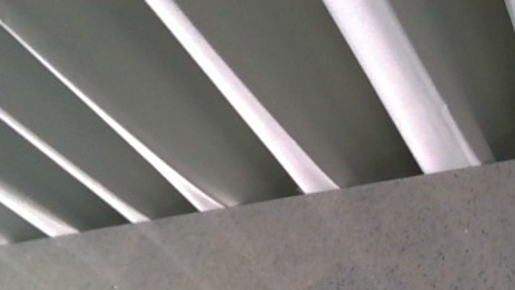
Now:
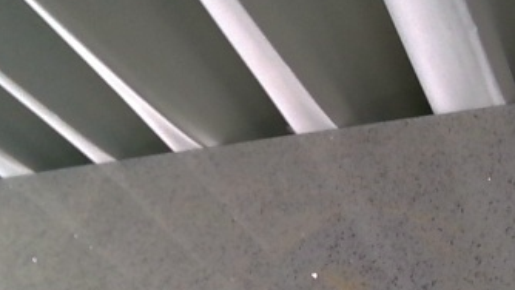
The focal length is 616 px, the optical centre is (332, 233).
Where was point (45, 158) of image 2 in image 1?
[88, 219]
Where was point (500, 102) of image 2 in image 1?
[476, 163]
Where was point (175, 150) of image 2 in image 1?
[200, 210]
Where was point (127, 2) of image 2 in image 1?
[158, 90]
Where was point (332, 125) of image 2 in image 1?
[334, 186]
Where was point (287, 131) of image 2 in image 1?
[297, 192]
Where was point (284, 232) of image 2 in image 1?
[294, 280]
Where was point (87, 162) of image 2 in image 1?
[125, 222]
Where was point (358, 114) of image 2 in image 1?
[358, 176]
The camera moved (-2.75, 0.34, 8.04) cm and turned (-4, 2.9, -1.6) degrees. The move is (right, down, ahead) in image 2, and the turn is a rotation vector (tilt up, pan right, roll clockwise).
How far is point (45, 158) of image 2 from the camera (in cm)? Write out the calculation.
In image 1: (88, 219)
Lens distortion: small
With the camera's turn undone = (88, 219) rotated by (4, -2.9, 1.6) degrees = (51, 168)
Disparity in y = 168 - 158 = 10 px
Pixels from centre = 168 - 233 = -65 px
Depth = (focal length × move down - pixels from centre × move ahead) / disparity = (616 × 0.34 - (-65) × 8.04) / 10 = (209.44 - (-522.6)) / 10 = 732.04 / 10 = 73.2 cm
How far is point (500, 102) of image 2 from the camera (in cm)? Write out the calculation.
In image 1: (476, 163)
Lens distortion: small
With the camera's turn undone = (476, 163) rotated by (4, -2.9, 1.6) degrees = (447, 124)
Disparity in x = 447 - 500 = -53 px
Pixels from centre = 447 - 332 = 115 px
Depth = (focal length × move right - pixels from centre × move ahead) / disparity = (616 × (-2.75) - 115 × 8.04) / (-53) = (-1694 - 924.6) / (-53) = -2618.6 / (-53) = 49.4 cm
